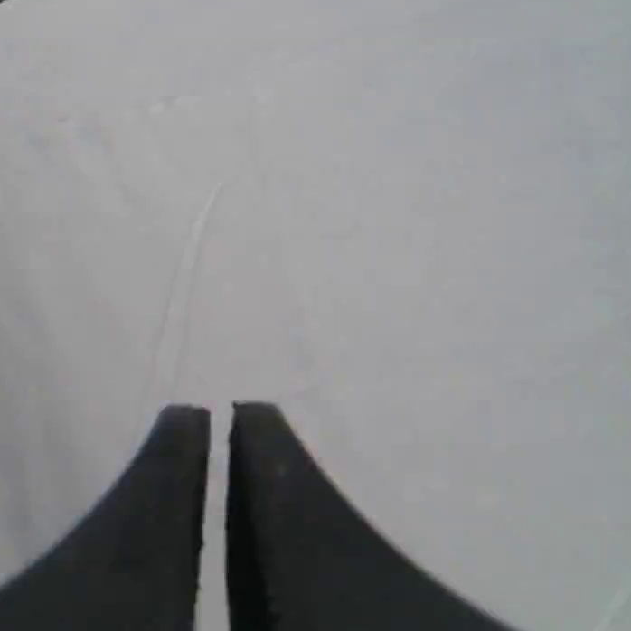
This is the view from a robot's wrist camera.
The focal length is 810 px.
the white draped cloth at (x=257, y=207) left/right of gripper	Right
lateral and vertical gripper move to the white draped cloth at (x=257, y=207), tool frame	2.8 cm to the right and 7.0 cm down
